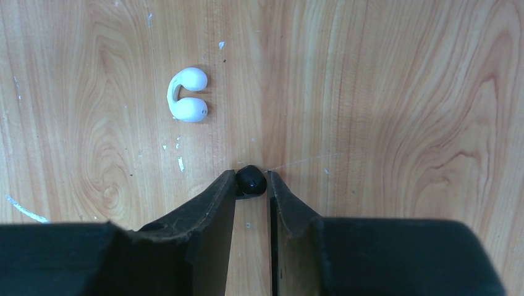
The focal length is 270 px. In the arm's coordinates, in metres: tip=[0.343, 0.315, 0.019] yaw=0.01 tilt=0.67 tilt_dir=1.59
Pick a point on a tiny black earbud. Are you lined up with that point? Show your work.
Tiny black earbud: pixel (251, 180)
Going straight down, the gripper lands at: (248, 178)
Error right in the image ≈ 0.001 m
Error up in the image ≈ 0.000 m
Image right, in the arm's axes = (cos(yaw), sin(yaw)) = (cos(0.01), sin(0.01)) = (1.000, 0.010)
Image up, in the arm's axes = (-sin(yaw), cos(yaw)) = (-0.010, 1.000)
Move = error right × image right + error up × image up = 0.001 × (1.000, 0.010) + 0.000 × (-0.010, 1.000) = (0.001, 0.000) m
New position = tip + move = (0.343, 0.315) + (0.001, 0.000) = (0.344, 0.315) m
Length of the move = √(0.001² + 0.000²) = 0.001 m
Lined up (within 0.02 m)? 0.001 < 0.02, so yes
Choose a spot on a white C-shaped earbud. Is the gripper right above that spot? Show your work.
White C-shaped earbud: pixel (190, 110)
Going straight down, the gripper lands at: (248, 178)
Error right in the image ≈ -0.029 m
Error up in the image ≈ 0.038 m
Image right, in the arm's axes = (cos(yaw), sin(yaw)) = (cos(0.01), sin(0.01)) = (1.000, 0.010)
Image up, in the arm's axes = (-sin(yaw), cos(yaw)) = (-0.010, 1.000)
Move = error right × image right + error up × image up = -0.029 × (1.000, 0.010) + 0.038 × (-0.010, 1.000) = (-0.029, 0.038) m
New position = tip + move = (0.343, 0.315) + (-0.029, 0.038) = (0.314, 0.353) m
Length of the move = √((-0.029)² + 0.038²) = 0.048 m
Lined up (within 0.02 m)? 0.048 ≥ 0.02, so no
